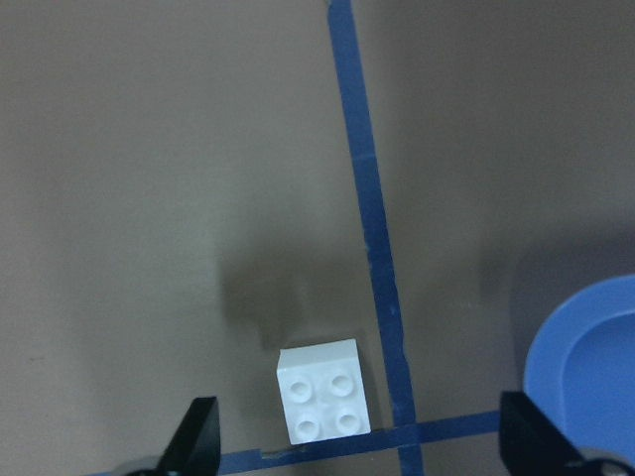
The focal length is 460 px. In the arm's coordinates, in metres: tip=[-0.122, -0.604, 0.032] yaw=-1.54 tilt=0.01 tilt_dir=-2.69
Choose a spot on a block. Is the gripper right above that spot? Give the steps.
Block: at (325, 391)
Going straight down, the gripper lands at: (352, 385)
Gap right in the picture ≈ -0.010 m
Gap up in the picture ≈ -0.003 m
Picture right, in the arm's axes = (cos(yaw), sin(yaw)) = (cos(-1.54), sin(-1.54)) = (0.031, -1.000)
Picture up, in the arm's axes = (-sin(yaw), cos(yaw)) = (1.000, 0.031)
Move = gap right * picture right + gap up * picture up = -0.010 * (0.031, -1.000) + (-0.003) * (1.000, 0.031) = (-0.003, 0.010) m
Goal = tip + move = (-0.122, -0.604) + (-0.003, 0.010) = (-0.125, -0.594) m
Length of the move = sqrt((-0.003)^2 + 0.010^2) = 0.010 m
Lined up (within 0.02 m)? 0.010 < 0.02, so yes
